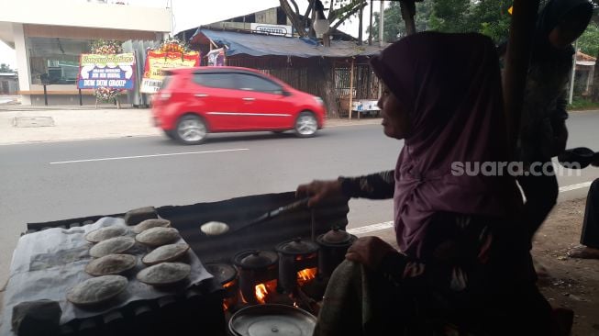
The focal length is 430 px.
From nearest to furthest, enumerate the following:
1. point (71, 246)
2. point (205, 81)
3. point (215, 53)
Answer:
point (71, 246)
point (205, 81)
point (215, 53)

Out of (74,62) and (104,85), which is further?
(74,62)

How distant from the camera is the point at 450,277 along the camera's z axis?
1.42 m

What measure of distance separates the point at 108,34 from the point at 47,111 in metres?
6.18

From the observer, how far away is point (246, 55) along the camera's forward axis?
13.7 m

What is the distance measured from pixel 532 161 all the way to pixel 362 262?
6.43ft

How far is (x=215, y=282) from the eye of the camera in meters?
1.93

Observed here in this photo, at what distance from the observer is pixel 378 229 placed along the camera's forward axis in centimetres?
435

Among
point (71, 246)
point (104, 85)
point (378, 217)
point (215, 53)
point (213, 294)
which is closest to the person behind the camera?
point (213, 294)

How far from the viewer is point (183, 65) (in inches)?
639

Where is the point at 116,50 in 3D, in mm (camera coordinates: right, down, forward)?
(-7676, -4893, 17938)

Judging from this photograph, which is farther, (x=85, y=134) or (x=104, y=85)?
(x=104, y=85)

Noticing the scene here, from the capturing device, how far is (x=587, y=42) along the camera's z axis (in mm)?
28047

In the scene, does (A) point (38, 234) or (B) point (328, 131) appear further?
(B) point (328, 131)

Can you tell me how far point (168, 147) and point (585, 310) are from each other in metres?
7.61

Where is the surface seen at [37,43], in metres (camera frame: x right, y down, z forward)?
(-12.40, -5.88, 20.27)

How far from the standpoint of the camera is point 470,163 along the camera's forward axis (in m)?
1.42

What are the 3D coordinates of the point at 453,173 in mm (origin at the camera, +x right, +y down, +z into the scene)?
(523, 20, 1456)

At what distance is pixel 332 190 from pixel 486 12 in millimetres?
14738

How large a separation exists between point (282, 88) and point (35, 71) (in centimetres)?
1561

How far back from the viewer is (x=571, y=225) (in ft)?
14.3

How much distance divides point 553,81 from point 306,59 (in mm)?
12603

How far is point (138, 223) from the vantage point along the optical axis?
2566 millimetres
